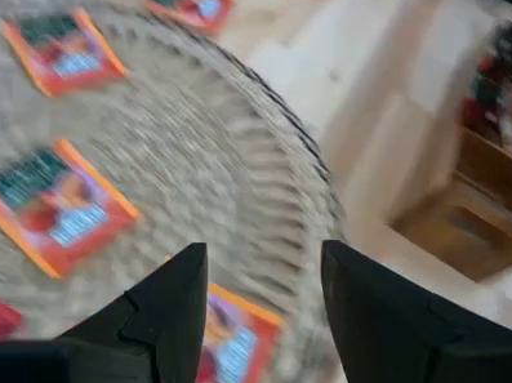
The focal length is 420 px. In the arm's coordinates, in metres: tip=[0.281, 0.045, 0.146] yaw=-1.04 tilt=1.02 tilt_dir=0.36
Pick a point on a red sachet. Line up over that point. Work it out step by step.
Red sachet: pixel (230, 343)
Spot straight below the gripper: (180, 381)
Error right in the picture ≈ 0.026 m
Error up in the picture ≈ 0.020 m
Picture right, in the arm's axes = (cos(yaw), sin(yaw)) = (cos(-1.04), sin(-1.04)) = (0.506, -0.862)
Picture up, in the arm's axes = (-sin(yaw), cos(yaw)) = (0.862, 0.506)
Move = error right × picture right + error up × picture up = 0.026 × (0.506, -0.862) + 0.020 × (0.862, 0.506) = (0.030, -0.012) m
New position = tip + move = (0.281, 0.045) + (0.030, -0.012) = (0.311, 0.033) m
Length of the move = √(0.030² + (-0.012)²) = 0.032 m
Lined up to begin with (within 0.02 m)? 0.032 ≥ 0.02, so no
